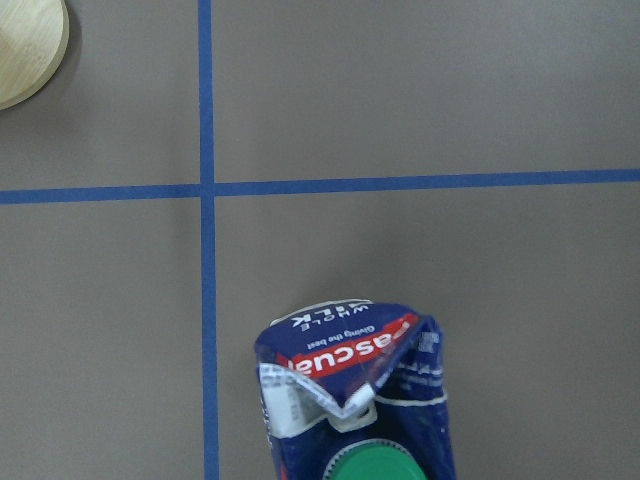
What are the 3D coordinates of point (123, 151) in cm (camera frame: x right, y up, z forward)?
(-14.5, 6.7, 34.3)

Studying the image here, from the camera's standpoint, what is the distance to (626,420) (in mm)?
334

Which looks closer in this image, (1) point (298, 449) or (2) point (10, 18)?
(1) point (298, 449)

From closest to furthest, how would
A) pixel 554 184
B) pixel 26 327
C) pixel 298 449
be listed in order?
pixel 298 449, pixel 26 327, pixel 554 184

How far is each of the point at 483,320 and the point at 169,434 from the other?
23.5 centimetres

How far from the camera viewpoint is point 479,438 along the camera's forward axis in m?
0.33

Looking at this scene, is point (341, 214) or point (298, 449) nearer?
point (298, 449)

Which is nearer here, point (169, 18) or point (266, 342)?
point (266, 342)

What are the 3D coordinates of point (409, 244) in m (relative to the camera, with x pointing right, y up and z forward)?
(0.066, -0.001, 0.343)

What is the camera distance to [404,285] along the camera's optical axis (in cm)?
33.9

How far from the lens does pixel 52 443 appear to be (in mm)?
316

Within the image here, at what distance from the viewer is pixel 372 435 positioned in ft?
0.48

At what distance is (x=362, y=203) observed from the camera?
1.133 feet

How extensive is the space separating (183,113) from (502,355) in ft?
0.96

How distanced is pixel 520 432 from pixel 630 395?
0.285 feet

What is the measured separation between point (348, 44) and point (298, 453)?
31.4 centimetres

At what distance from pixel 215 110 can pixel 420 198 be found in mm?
167

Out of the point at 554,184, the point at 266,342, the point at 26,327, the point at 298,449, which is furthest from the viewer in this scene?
the point at 554,184

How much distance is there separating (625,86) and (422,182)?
0.600 feet

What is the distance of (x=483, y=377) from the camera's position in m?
0.33

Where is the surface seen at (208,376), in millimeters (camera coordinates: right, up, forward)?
(-78, -94, 325)

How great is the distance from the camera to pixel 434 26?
1.199ft

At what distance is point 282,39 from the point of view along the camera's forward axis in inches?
14.13
